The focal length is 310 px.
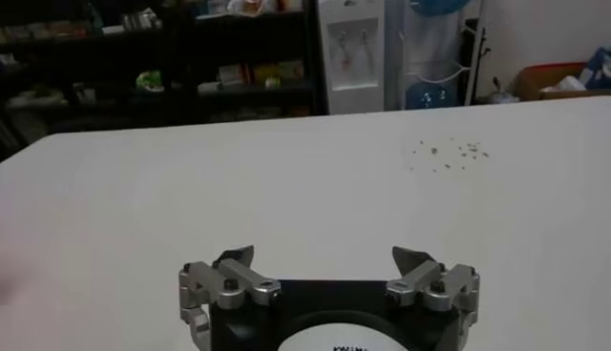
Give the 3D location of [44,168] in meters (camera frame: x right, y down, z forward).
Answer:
(-0.518, -0.017, 0.606)

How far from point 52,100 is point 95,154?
1996 mm

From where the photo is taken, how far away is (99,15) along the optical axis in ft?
5.69

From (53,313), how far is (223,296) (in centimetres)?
30.3

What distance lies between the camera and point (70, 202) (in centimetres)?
49.6

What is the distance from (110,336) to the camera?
29.6cm

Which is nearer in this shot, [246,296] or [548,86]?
[246,296]

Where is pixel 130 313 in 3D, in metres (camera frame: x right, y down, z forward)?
(-0.181, 0.138, 0.314)

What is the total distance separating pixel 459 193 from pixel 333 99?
1.35 metres

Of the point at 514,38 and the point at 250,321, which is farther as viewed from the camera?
the point at 514,38

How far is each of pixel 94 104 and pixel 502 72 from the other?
2497mm

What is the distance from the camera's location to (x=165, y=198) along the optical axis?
470mm

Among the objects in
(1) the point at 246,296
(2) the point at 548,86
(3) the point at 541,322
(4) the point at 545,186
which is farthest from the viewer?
(2) the point at 548,86

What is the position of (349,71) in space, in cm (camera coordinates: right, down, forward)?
(20.9, -54.2, 159.9)

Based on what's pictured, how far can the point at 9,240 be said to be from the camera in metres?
0.44

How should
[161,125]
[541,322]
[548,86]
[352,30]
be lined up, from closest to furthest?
[541,322], [161,125], [352,30], [548,86]

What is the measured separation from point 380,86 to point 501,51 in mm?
819

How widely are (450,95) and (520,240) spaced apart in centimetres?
150.9

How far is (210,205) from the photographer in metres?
0.44

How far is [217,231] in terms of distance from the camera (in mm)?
395

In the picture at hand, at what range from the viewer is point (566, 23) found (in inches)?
66.51

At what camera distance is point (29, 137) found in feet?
7.40

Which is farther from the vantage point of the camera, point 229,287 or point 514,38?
point 514,38
